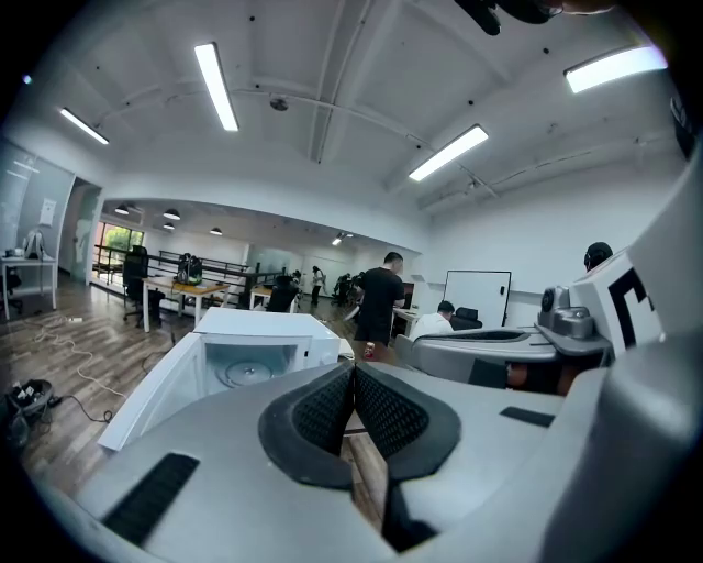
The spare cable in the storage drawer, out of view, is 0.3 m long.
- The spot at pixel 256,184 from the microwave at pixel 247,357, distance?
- 3.11 m
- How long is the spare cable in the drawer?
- 0.3 m
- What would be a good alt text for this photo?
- A wide-angle view from a robot gripper shows a white microwave with its door open in a bright office with people and desks.
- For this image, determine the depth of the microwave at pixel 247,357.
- 0.58 m
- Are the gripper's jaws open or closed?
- The black jaws look closed or nearly so, meeting at their far tips with a gap nearer the camera.
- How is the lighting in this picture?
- The room is brightly lit by long ceiling lights, while the corners of the image are dark.
